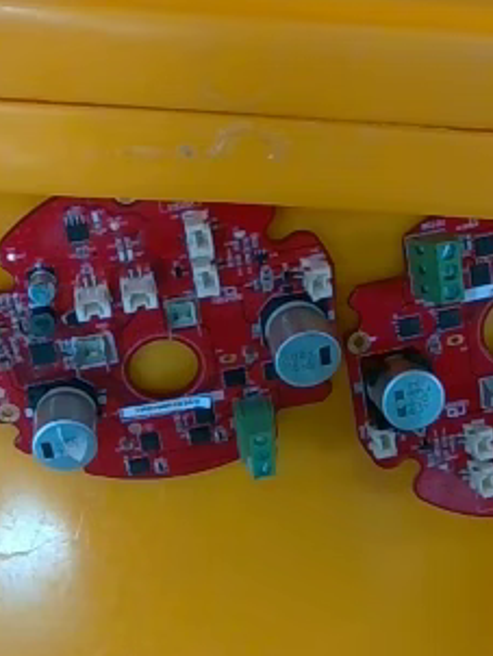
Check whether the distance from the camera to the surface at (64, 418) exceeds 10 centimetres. yes
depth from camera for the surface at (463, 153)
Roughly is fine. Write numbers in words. fifteen centimetres
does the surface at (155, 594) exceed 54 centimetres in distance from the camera no
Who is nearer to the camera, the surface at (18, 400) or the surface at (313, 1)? the surface at (313, 1)
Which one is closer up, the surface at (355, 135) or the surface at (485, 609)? the surface at (355, 135)
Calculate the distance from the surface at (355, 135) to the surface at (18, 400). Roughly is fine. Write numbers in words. twelve centimetres
